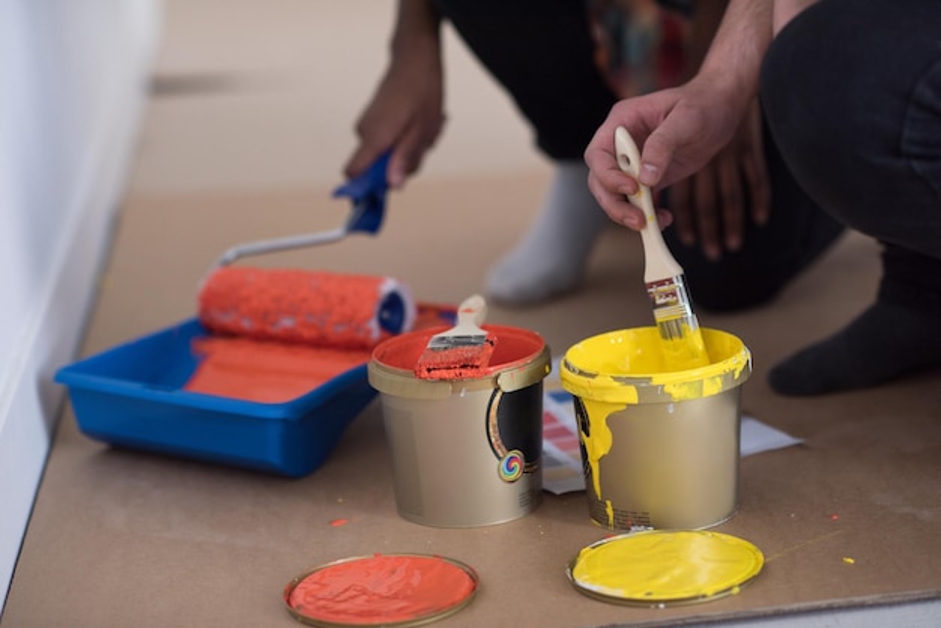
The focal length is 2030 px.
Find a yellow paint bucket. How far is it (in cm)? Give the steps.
Pixel: (657, 430)
Edges: (630, 329), (684, 528)
Size in pixels = sqrt((684 - 630)**2 + (528 - 329)**2) = 206 px
Physical size ~ 17.2 cm
Depth = focal length * physical size / size in pixels = 2030 * 17.2 / 206 = 169.5 cm
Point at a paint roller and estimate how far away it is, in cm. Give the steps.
Pixel: (310, 289)
Edges: (200, 322), (396, 280)
Size in pixels = sqrt((396 - 200)**2 + (322 - 280)**2) = 200 px
Physical size ~ 20.9 cm
Depth = focal length * physical size / size in pixels = 2030 * 20.9 / 200 = 212.1 cm
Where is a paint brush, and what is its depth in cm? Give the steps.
Pixel: (663, 274)
Edges: (618, 126), (690, 367)
Size in pixels = sqrt((690 - 618)**2 + (367 - 126)**2) = 252 px
Physical size ~ 21.4 cm
Depth = focal length * physical size / size in pixels = 2030 * 21.4 / 252 = 172.4 cm
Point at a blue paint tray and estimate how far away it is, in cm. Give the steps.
Pixel: (206, 421)
Edges: (56, 379), (344, 430)
Size in pixels = sqrt((344 - 56)**2 + (430 - 379)**2) = 292 px
Physical size ~ 28.0 cm
Depth = focal length * physical size / size in pixels = 2030 * 28.0 / 292 = 194.7 cm
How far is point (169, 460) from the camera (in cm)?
201.2
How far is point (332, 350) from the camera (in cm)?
212.0
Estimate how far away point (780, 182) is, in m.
2.307
